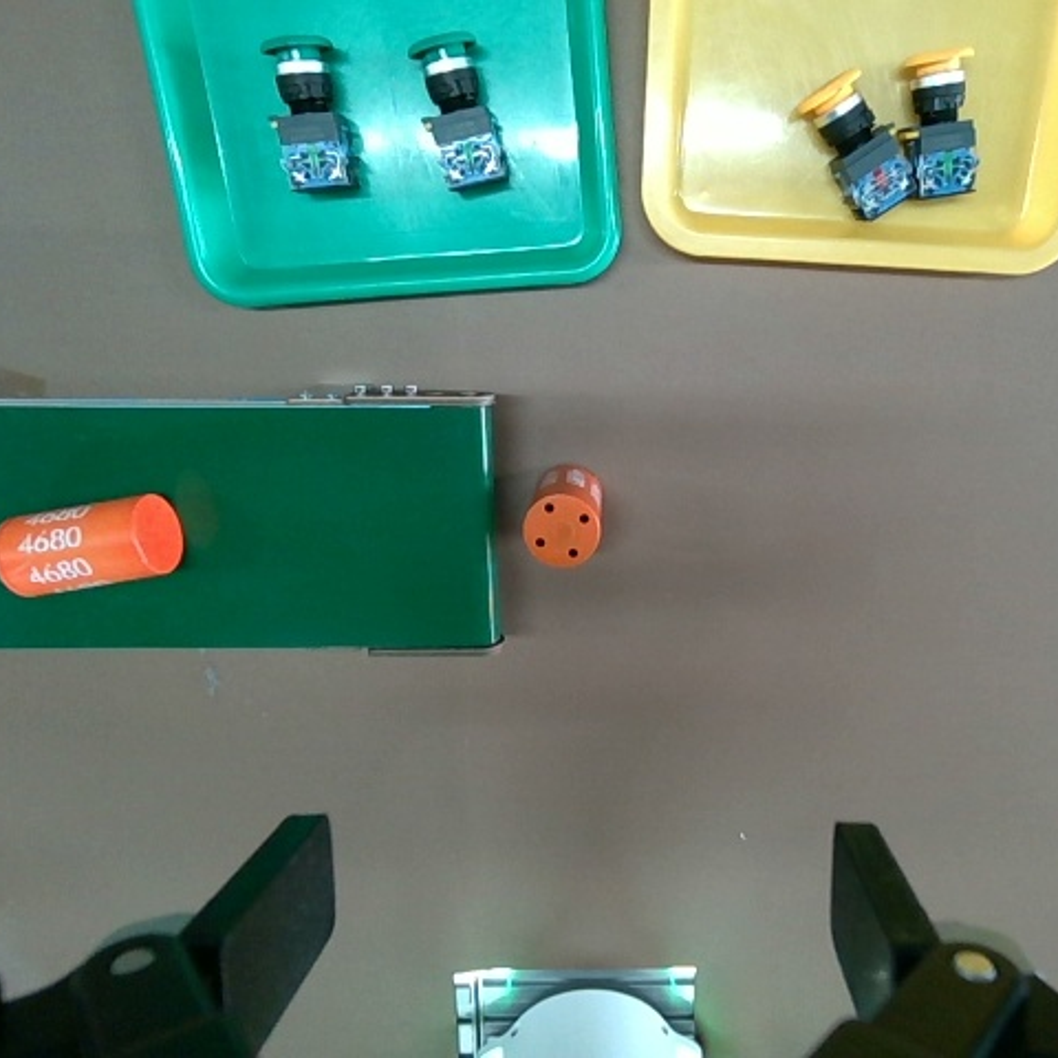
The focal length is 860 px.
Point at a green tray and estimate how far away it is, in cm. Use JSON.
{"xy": [267, 243], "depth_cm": 51.6}
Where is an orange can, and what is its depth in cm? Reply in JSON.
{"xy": [71, 549], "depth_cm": 46.9}
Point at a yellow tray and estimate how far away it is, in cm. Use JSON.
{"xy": [737, 181], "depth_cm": 51.6}
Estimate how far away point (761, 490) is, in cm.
57.7
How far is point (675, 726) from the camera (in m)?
0.630
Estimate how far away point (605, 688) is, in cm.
61.8
